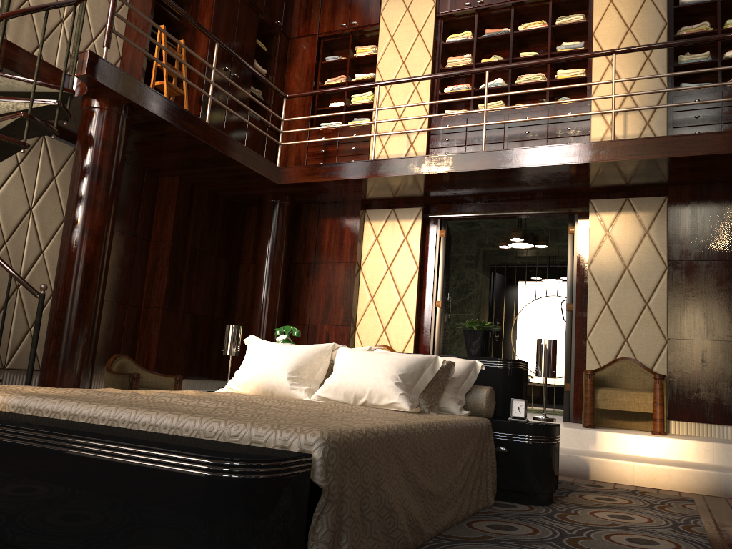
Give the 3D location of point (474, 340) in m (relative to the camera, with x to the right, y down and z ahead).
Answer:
(0.57, 0.35, 3.36)

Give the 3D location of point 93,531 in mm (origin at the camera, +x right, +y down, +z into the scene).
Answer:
(-594, 560, 1381)

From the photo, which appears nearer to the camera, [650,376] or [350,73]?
[650,376]

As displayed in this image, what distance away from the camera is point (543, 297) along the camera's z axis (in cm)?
727

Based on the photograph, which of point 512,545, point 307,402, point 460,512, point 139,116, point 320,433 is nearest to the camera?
point 320,433

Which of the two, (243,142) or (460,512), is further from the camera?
(243,142)

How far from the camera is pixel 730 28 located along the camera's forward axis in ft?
17.3

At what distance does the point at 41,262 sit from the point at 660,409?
463 centimetres

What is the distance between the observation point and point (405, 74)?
6.33m

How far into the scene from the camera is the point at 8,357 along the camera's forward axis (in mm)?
4542

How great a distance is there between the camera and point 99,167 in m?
4.14

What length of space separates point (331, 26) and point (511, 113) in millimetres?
2336

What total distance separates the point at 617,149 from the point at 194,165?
11.2 ft

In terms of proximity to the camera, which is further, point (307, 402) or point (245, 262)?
point (245, 262)

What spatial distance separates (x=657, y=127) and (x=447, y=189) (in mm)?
1789

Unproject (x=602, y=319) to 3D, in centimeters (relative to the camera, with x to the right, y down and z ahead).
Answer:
(192, 37, 515)

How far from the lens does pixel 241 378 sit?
2.97m

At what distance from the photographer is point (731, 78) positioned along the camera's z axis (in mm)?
5422

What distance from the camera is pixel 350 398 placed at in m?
2.70

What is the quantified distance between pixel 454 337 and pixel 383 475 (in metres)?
5.65

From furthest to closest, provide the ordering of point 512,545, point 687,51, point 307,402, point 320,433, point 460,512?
point 687,51, point 307,402, point 460,512, point 512,545, point 320,433

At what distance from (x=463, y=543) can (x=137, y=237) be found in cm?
448

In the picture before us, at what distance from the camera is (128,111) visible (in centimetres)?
431
